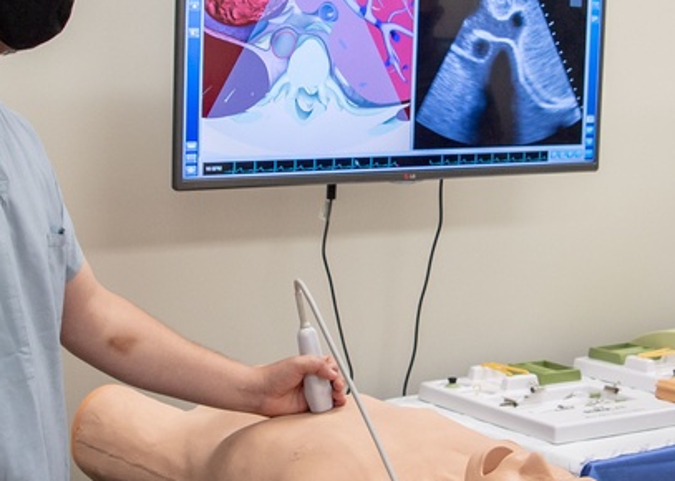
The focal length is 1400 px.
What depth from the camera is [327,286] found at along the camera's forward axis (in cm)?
267

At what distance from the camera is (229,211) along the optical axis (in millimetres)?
2562

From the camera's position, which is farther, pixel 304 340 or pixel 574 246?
pixel 574 246

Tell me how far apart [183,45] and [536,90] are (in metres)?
0.74

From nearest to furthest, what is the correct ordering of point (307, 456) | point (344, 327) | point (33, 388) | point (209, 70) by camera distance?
point (33, 388), point (307, 456), point (209, 70), point (344, 327)

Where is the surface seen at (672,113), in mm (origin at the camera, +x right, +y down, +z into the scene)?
(766, -290, 3133)

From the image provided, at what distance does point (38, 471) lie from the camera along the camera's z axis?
1.46m

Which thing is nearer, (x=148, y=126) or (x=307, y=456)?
(x=307, y=456)

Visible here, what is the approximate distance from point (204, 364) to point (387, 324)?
0.96 metres

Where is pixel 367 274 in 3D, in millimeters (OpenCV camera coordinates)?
(59, 65, 2720)

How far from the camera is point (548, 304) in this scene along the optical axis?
9.79 ft

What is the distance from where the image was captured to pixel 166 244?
8.24ft

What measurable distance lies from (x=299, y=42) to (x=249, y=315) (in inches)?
21.1

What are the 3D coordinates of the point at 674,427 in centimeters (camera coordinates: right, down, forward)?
(59, 33, 241)

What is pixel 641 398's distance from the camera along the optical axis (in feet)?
8.27

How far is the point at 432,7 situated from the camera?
2.50 metres

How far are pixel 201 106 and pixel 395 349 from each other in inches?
28.6

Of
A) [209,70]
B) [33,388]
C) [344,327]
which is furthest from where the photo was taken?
[344,327]

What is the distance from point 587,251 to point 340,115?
0.84 metres

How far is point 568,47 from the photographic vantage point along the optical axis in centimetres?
268

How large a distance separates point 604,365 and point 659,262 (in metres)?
0.46

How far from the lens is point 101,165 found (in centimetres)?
244

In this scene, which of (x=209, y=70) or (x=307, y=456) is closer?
(x=307, y=456)
